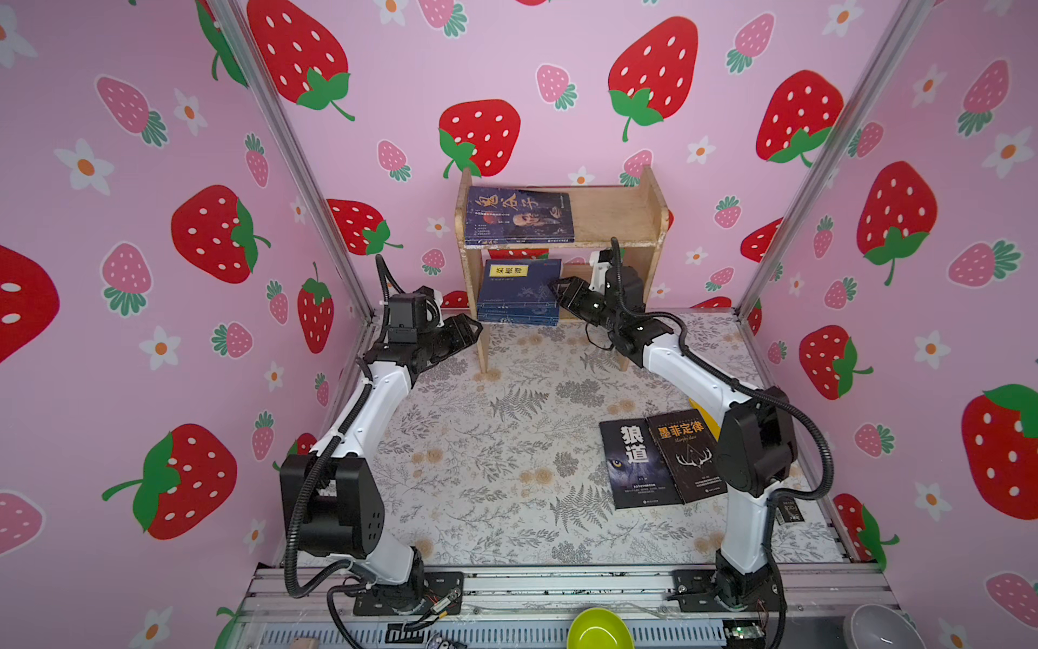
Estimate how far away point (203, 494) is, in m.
0.672
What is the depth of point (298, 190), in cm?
92.9
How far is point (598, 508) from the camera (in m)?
0.860
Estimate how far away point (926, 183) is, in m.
0.688
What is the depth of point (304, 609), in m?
0.736
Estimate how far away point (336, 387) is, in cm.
111.1
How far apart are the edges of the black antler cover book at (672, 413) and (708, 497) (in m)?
0.200
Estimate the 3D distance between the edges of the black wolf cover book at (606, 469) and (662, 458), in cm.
13.4
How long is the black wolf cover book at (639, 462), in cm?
20.5
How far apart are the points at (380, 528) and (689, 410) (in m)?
0.786
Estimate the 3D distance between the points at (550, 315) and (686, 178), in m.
0.461
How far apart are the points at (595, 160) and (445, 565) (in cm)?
95.0
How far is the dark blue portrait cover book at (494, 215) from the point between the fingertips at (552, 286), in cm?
19.3
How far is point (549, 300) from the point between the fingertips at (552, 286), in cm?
3.3
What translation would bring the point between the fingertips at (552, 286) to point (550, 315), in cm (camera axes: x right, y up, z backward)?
-0.5, -6.0, -3.0
